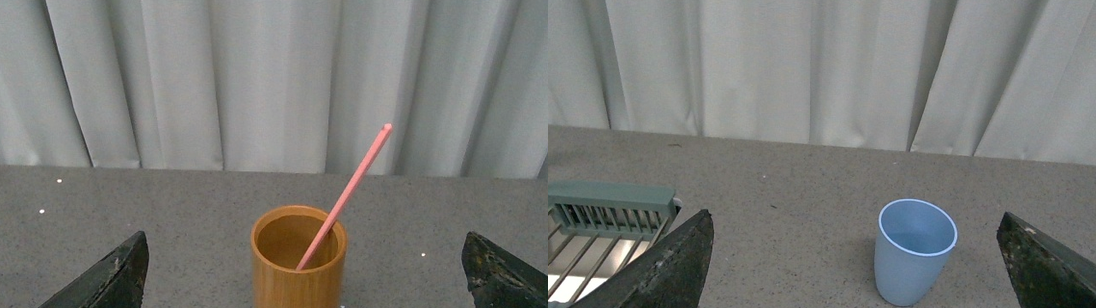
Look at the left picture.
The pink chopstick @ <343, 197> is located 22.8 cm from the end effector's fingertips.
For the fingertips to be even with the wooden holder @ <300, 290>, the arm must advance 12.6 cm.
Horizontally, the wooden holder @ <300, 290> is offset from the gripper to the right.
